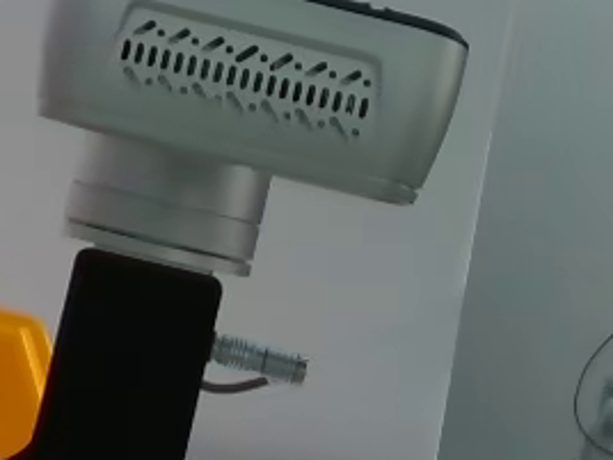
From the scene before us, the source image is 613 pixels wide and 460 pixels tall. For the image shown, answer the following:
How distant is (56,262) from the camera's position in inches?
34.94

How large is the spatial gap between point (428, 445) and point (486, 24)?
25.7 cm

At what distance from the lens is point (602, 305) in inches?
87.24

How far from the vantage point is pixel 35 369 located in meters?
0.549

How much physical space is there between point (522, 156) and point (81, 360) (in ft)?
6.325

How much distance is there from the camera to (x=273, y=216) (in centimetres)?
87.0

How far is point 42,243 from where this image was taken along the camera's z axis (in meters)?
0.888

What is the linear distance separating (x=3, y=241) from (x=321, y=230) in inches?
8.13

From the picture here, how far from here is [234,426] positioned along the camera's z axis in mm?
881

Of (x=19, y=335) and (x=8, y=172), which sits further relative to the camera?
(x=8, y=172)

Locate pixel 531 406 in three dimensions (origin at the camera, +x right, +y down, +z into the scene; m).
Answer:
(0.344, 0.270, 2.236)

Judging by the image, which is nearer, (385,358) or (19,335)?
(19,335)

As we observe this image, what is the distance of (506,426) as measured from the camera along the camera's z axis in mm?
2245

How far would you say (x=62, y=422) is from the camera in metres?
0.348

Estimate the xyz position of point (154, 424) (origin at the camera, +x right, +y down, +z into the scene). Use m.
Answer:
(-0.038, 0.049, 0.351)

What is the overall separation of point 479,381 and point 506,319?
4.19 inches

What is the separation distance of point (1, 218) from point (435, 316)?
0.282 meters

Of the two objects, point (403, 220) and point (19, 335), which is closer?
point (19, 335)

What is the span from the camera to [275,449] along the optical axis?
2.884ft

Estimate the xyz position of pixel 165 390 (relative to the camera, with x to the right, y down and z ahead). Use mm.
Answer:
(-35, 40, 352)

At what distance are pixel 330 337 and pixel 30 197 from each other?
0.211 meters
